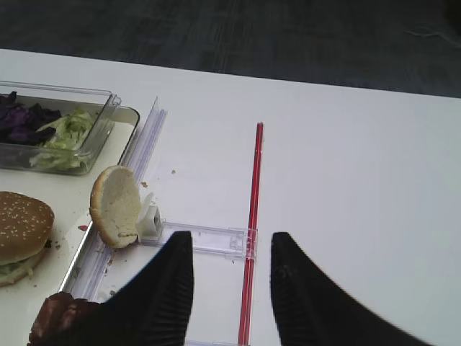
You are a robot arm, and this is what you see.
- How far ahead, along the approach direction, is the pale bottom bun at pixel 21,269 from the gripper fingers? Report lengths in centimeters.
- Roughly 20.1 centimeters ahead of the tips.
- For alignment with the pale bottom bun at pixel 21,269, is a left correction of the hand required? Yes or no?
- Yes.
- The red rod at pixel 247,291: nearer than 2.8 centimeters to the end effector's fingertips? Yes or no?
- No.
